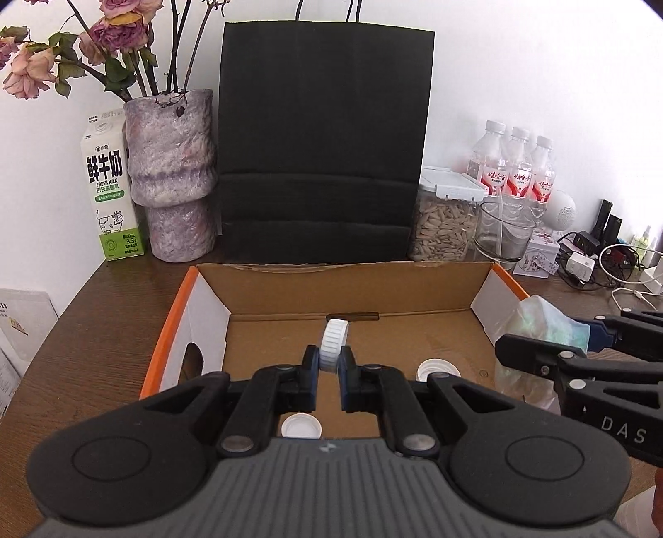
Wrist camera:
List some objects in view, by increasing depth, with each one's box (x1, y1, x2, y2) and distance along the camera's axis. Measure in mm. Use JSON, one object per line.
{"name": "iridescent plastic bag", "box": [495, 295, 590, 413], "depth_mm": 145}
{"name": "textured ceramic vase", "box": [124, 90, 217, 262], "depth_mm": 318}
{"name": "cardboard box", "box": [141, 262, 527, 437], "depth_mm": 319}
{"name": "milk carton", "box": [81, 109, 145, 260], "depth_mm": 324}
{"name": "black paper bag", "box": [219, 21, 434, 264], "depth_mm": 333}
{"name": "glass cup", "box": [474, 200, 536, 271], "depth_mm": 375}
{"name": "clear plastic food container", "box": [409, 166, 488, 261], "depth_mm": 394}
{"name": "clear plastic bottle", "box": [467, 120, 508, 195], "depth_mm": 423}
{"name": "clear plastic bottle", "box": [502, 127, 532, 199], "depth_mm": 430}
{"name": "clear plastic bottle", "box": [529, 136, 556, 217], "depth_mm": 436}
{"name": "white power adapter", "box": [565, 252, 595, 283], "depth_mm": 438}

